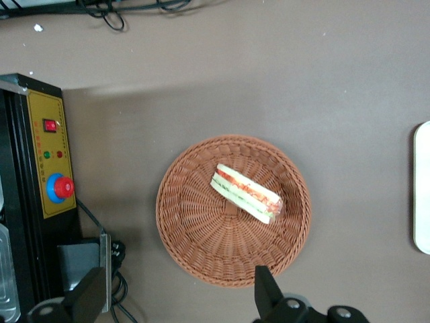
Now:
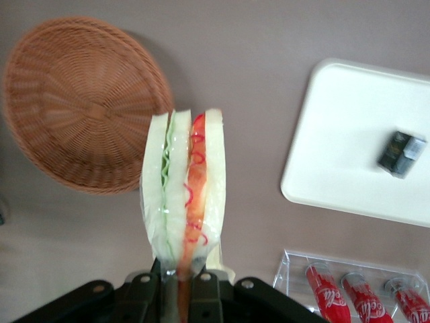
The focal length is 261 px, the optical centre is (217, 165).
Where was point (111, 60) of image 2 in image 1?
[239, 161]
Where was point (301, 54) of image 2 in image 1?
[396, 120]
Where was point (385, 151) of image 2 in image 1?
out of view
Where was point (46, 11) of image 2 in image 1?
[180, 137]
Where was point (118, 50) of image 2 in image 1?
[246, 152]
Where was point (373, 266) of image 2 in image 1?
out of view
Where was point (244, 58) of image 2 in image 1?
[348, 134]
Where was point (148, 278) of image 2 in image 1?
on the gripper
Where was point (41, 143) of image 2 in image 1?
[185, 247]
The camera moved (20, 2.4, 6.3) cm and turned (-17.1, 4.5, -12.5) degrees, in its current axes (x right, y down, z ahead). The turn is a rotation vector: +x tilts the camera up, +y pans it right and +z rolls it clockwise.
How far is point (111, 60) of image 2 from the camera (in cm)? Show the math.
Match in image 1: (239, 161)
Lens distortion: small
Corrected for the turn = (239, 161) rotated by (17.1, -4.5, 12.5) degrees = (228, 84)
Disparity in x = 228 - 111 = 117 px
Pixels from centre = 228 - 217 = 11 px
Depth = (focal length * move right - pixels from centre * move ahead) / disparity = (261 * 20 - 11 * 6.3) / 117 = (5220 - 69.3) / 117 = 5150.7 / 117 = 44.0 cm
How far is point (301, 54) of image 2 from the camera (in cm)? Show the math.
Match in image 1: (396, 120)
Lens distortion: small
Corrected for the turn = (396, 120) rotated by (17.1, -4.5, 12.5) degrees = (393, 79)
Disparity in x = 393 - 301 = 92 px
Pixels from centre = 393 - 217 = 176 px
Depth = (focal length * move right - pixels from centre * move ahead) / disparity = (261 * 20 - 176 * 6.3) / 92 = (5220 - 1108.8) / 92 = 4111.2 / 92 = 44.7 cm
